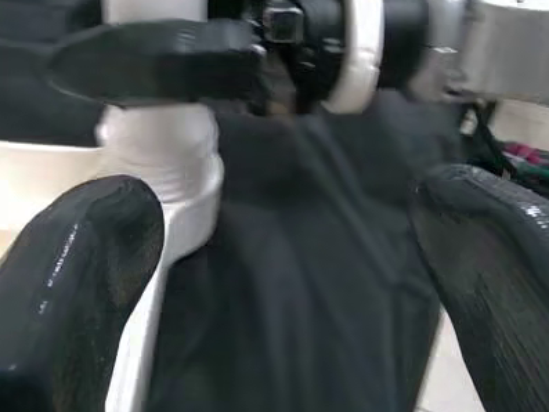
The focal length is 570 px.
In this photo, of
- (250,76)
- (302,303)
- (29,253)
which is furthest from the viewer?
(302,303)

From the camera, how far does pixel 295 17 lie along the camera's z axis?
18.8 cm

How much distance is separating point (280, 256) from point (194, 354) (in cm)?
6.3

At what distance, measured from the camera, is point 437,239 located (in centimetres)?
9.4

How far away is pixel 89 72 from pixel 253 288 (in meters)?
0.116

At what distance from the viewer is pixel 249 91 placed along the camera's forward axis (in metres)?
0.182

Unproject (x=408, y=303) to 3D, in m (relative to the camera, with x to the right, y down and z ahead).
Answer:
(0.057, 0.042, 0.252)

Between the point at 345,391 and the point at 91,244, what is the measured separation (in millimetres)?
167

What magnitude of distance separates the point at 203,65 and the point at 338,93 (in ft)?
0.190

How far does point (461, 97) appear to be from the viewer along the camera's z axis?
0.776 ft

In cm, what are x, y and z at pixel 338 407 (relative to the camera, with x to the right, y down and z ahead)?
(2.3, 7.3, 21.4)

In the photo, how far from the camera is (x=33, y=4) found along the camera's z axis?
386 mm

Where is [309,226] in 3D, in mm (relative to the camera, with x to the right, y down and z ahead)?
(16, 9, 274)

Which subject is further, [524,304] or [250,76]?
[250,76]

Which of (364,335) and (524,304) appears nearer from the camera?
(524,304)

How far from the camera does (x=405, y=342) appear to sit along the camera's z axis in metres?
0.239

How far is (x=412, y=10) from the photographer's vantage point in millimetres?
212

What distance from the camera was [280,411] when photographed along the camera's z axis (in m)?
0.208

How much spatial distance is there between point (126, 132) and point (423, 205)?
15.0 centimetres

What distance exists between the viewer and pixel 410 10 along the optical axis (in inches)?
8.34

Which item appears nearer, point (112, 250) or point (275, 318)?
point (112, 250)

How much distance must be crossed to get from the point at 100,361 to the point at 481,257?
0.053 metres

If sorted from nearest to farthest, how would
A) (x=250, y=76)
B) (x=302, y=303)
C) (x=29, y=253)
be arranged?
(x=29, y=253) < (x=250, y=76) < (x=302, y=303)
